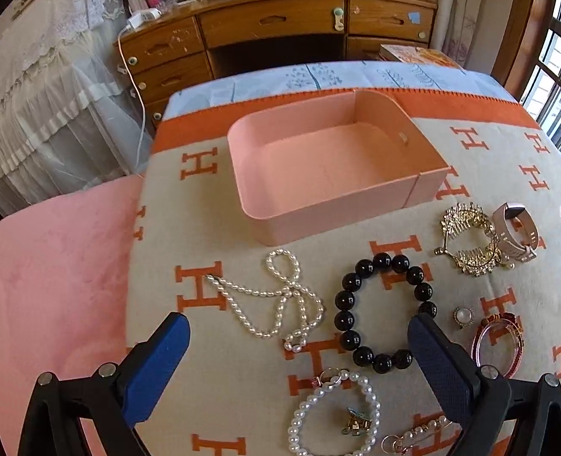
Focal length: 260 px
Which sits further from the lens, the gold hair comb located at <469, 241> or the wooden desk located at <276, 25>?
wooden desk
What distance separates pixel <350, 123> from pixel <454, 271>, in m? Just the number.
0.201
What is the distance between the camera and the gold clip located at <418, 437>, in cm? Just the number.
12.8
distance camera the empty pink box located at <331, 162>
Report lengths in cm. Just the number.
26.0
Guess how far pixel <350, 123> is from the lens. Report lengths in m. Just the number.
0.285
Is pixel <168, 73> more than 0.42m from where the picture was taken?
Yep
